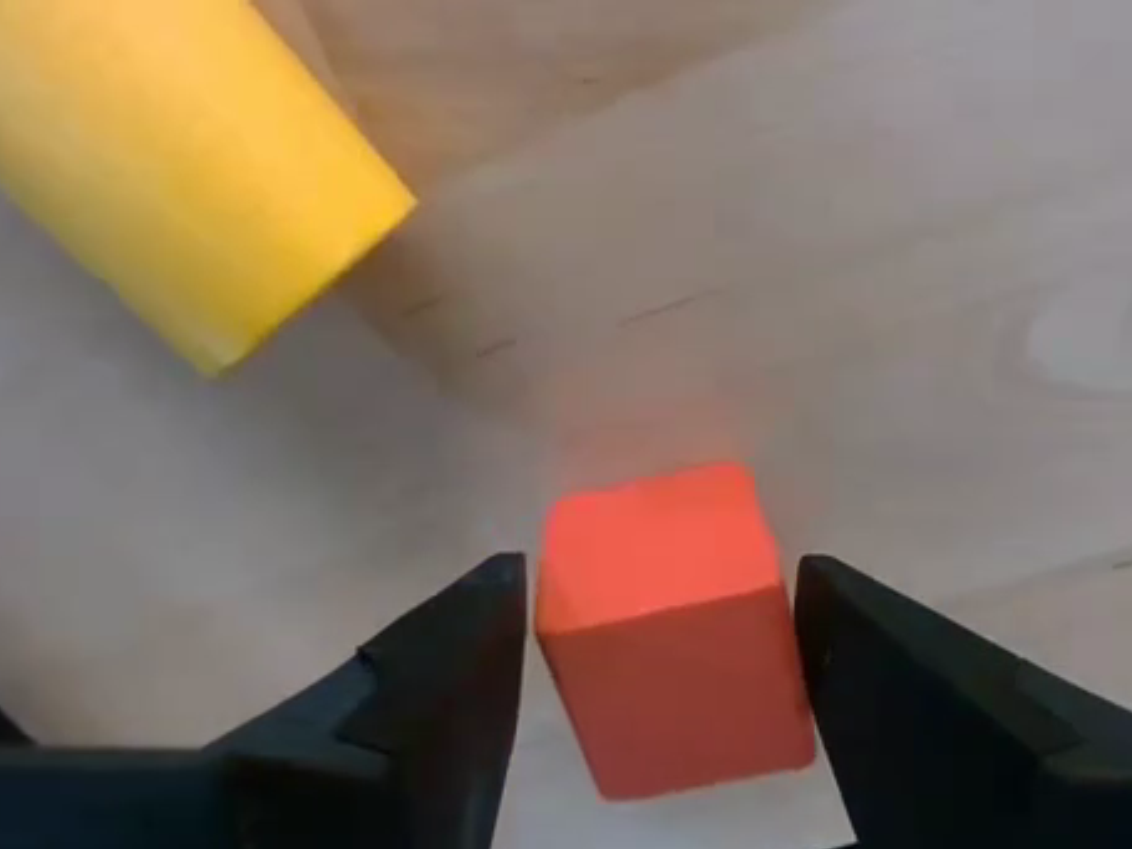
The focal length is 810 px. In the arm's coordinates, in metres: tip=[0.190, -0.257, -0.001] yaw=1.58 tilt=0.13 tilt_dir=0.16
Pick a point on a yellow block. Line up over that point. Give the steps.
Yellow block: pixel (140, 110)
Going straight down, the gripper lands at: (675, 594)
Gap right in the picture ≈ -0.051 m
Gap up in the picture ≈ 0.062 m
Picture right, in the arm's axes = (cos(yaw), sin(yaw)) = (cos(1.58), sin(1.58)) = (-0.009, 1.000)
Picture up, in the arm's axes = (-sin(yaw), cos(yaw)) = (-1.000, -0.009)
Move = gap right × picture right + gap up × picture up = -0.051 × (-0.009, 1.000) + 0.062 × (-1.000, -0.009) = (-0.062, -0.052) m
Goal = tip + move = (0.190, -0.257) + (-0.062, -0.052) = (0.128, -0.309) m
Length of the move = √((-0.062)² + (-0.052)²) = 0.081 m
Lined up to begin with (within 0.02 m)? 0.081 ≥ 0.02, so no
